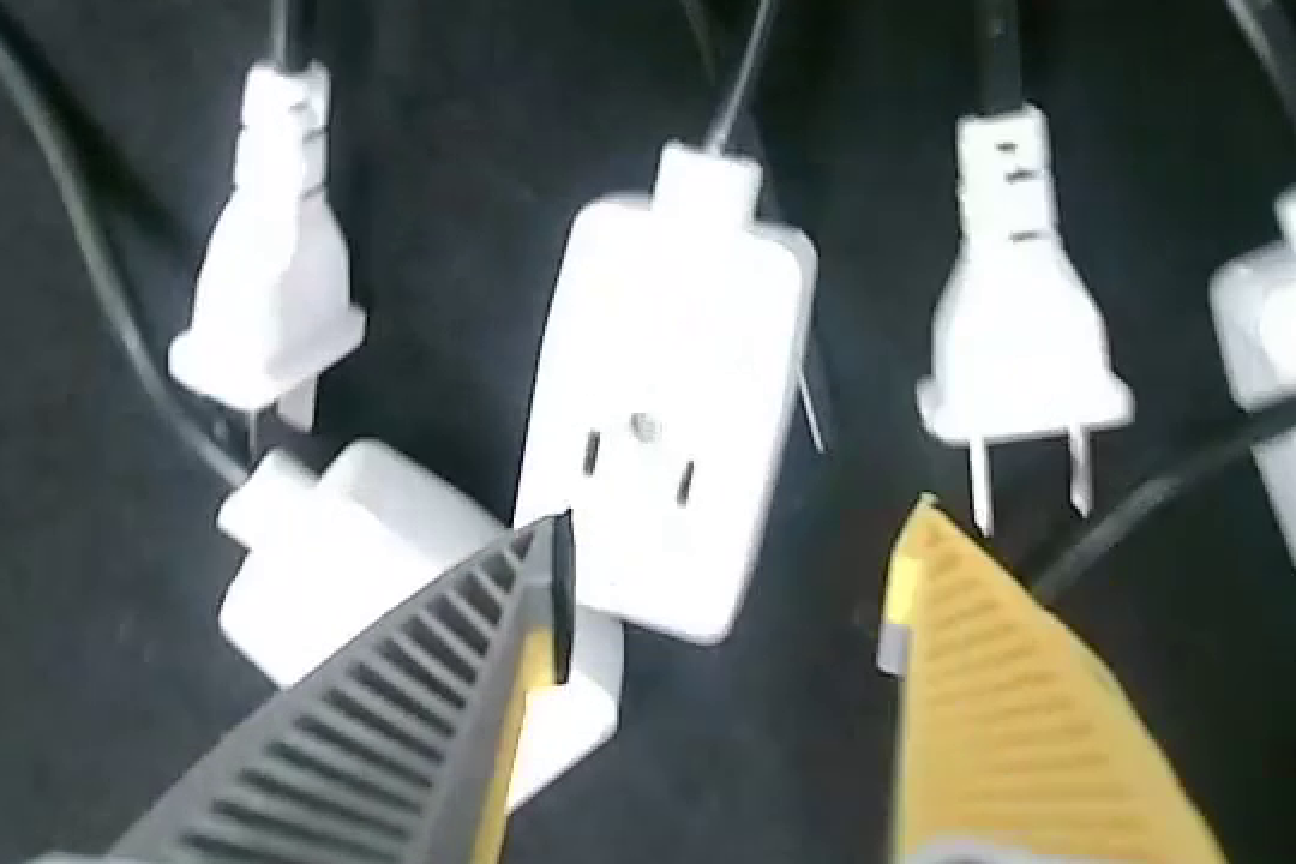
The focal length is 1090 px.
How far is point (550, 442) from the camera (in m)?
0.128
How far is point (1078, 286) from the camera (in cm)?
12.8
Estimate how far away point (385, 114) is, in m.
0.138
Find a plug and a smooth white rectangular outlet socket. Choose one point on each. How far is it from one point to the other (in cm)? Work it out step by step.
Plug: at (1018, 334), depth ≈ 12.8 cm
Smooth white rectangular outlet socket: at (351, 543), depth ≈ 13.6 cm
Difference in the image plane ≈ 8.4 cm
Depth difference = 13.6 - 12.8 = 0.8 cm
Distance = sqrt(difference in the image plane^2 + depth difference^2) = sqrt(8.4^2 + 0.8^2) = 8.4 cm
